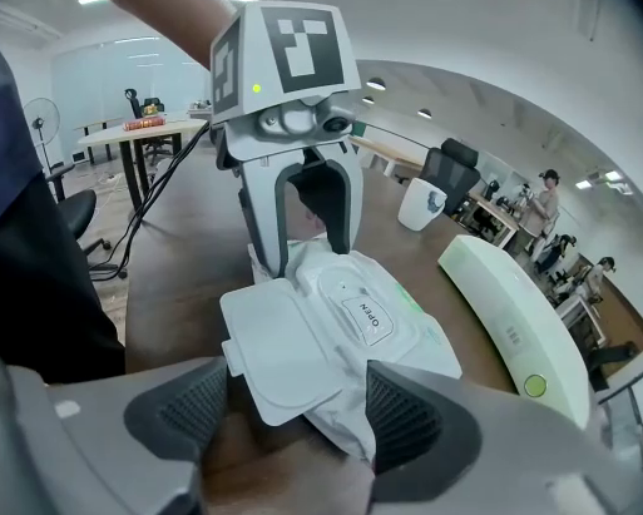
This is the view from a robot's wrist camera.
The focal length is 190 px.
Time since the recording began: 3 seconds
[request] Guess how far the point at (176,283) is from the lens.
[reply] 15.0 cm
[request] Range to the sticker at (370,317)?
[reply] 13.7 cm
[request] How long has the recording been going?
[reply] 3 seconds
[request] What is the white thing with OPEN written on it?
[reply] It is a pack of wipes with a flip-top lid.
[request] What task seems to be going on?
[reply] Handling a pack of wipes with grippers
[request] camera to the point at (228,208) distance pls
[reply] 27.0 cm
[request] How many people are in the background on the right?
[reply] There are three people in the background on the right.
